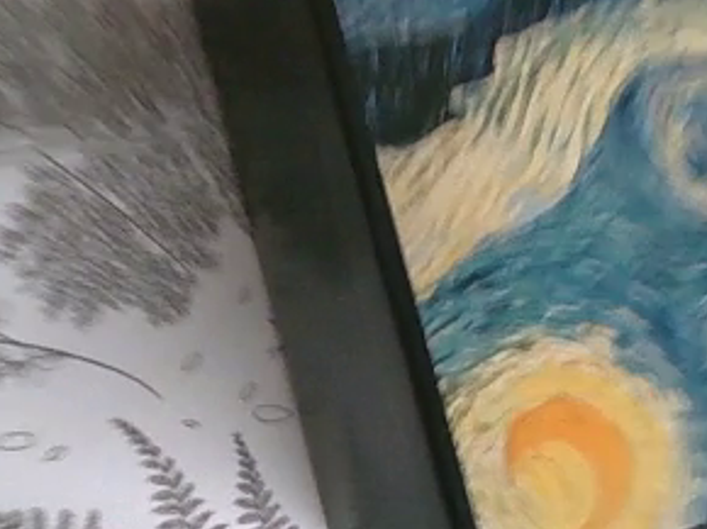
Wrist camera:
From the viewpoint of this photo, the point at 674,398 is 17.4 centimeters away.
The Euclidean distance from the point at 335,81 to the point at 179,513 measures 11.4 centimeters.
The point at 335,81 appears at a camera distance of 16.8 centimeters.
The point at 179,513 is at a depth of 22.5 centimeters.
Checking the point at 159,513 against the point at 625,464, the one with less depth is the point at 625,464.
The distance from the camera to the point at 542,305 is 17.0 centimeters.
